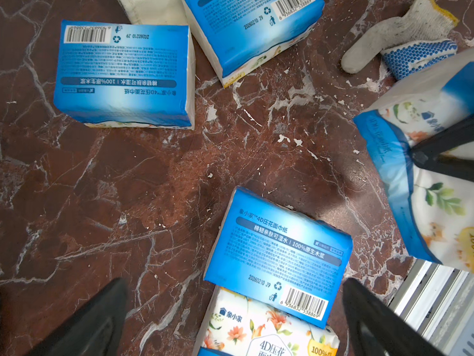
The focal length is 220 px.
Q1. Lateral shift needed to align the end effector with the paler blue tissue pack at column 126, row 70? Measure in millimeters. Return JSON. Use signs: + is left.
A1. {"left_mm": 111}

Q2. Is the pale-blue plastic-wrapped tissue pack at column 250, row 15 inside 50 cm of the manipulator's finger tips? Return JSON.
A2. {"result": true}

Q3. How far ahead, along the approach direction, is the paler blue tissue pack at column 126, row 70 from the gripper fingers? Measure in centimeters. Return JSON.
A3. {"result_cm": 17.2}

